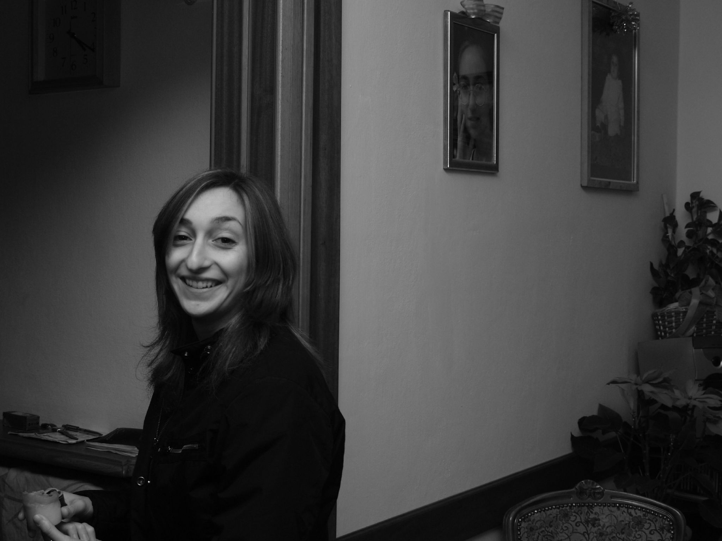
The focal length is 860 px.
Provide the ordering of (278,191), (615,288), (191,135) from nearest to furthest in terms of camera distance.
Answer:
(278,191), (191,135), (615,288)

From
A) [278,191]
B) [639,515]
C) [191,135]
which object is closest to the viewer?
[278,191]

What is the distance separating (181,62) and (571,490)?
6.65 ft

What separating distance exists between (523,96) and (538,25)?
0.30m

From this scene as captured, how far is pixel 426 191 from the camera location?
269cm

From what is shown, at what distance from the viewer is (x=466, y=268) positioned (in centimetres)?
289

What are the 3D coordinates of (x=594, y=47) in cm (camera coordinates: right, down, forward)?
(98, -94, 360)

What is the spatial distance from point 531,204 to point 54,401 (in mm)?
2092

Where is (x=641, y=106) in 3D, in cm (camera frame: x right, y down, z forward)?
(131, -77, 400)

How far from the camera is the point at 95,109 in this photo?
344 cm

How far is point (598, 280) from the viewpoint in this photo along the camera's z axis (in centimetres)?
369

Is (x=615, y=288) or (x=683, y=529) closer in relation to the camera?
(x=683, y=529)

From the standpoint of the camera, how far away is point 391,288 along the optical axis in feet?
8.38

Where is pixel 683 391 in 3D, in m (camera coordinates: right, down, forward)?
(1.23, 0.46, 3.26)

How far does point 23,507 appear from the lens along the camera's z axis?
4.71 ft

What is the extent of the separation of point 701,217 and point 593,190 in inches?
30.6

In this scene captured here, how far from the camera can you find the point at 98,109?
3.43 meters

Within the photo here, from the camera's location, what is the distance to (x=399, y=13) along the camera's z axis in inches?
101

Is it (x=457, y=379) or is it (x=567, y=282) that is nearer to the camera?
(x=457, y=379)

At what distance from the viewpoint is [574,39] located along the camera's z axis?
3496 millimetres

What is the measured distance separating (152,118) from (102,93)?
32 centimetres

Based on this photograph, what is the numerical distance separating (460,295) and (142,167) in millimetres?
1325

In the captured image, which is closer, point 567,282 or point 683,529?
point 683,529
